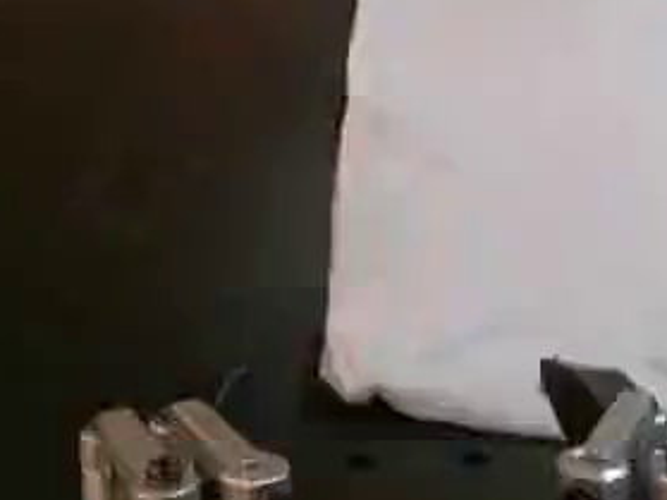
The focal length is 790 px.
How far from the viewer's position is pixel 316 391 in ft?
0.888

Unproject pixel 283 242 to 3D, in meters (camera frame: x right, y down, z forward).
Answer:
(-0.020, -0.003, 0.325)

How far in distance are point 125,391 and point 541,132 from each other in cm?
27.0

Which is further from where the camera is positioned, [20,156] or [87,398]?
[20,156]

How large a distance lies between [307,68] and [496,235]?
16.0 cm

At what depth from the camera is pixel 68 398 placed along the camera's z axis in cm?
25.2

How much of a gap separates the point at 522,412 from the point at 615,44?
13.90 inches

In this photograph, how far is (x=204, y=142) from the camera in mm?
370

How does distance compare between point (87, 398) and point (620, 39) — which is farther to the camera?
point (620, 39)

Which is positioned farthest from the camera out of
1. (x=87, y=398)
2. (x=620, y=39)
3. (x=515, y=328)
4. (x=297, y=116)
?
(x=620, y=39)

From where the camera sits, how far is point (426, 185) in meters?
0.372

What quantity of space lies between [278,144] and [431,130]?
3.33 inches

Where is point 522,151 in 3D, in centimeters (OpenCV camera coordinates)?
(9.9, -5.2, 40.8)

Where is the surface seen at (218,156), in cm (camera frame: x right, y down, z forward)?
(-5.2, -4.3, 36.4)

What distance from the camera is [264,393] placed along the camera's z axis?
0.266 m

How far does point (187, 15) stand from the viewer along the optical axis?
1.530ft

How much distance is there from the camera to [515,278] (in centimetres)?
32.7

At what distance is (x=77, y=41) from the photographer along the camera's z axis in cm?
42.2

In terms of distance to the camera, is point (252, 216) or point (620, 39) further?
point (620, 39)

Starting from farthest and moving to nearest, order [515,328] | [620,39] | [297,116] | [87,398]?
[620,39] → [297,116] → [515,328] → [87,398]

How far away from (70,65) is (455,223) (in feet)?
0.695

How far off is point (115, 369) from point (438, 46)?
0.311m

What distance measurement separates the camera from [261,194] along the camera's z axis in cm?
34.7
